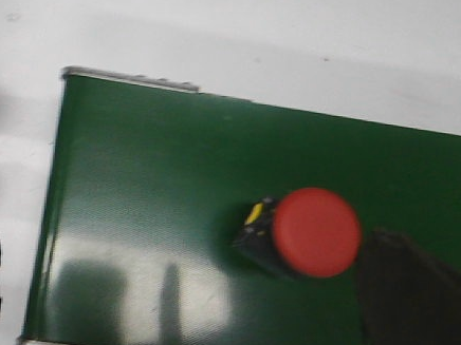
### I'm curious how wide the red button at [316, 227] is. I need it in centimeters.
3.8

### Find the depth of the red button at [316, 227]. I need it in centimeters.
22.2

